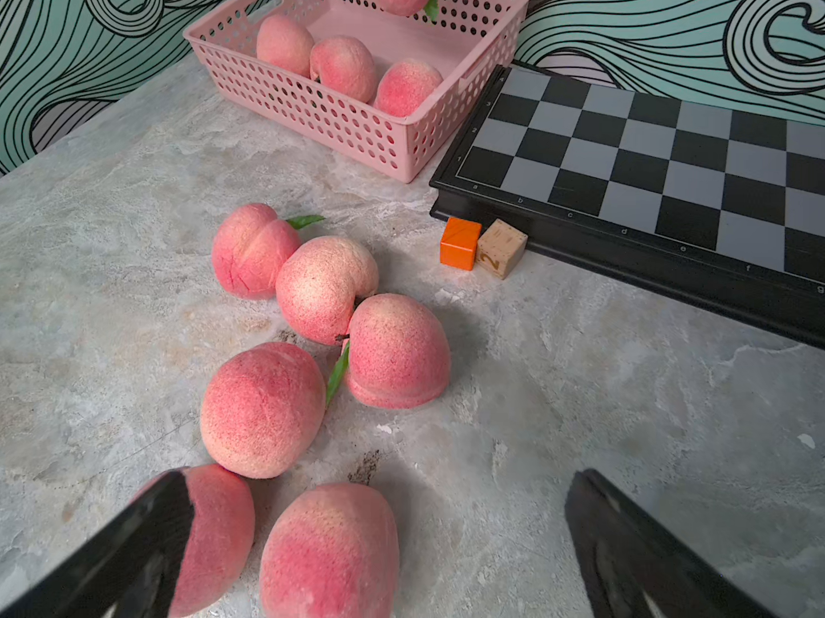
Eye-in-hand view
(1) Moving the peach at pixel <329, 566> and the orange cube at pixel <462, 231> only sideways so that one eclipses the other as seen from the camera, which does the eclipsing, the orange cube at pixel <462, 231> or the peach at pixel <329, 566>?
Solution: the peach
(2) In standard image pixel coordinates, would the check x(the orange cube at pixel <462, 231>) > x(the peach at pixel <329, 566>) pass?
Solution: yes
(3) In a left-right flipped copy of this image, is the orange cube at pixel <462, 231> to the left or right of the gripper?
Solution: left
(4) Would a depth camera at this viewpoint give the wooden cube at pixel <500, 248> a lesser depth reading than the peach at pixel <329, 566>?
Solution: no
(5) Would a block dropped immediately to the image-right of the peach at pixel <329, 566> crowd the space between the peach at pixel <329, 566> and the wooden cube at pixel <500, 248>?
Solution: yes
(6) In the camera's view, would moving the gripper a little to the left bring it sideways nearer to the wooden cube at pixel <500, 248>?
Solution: no
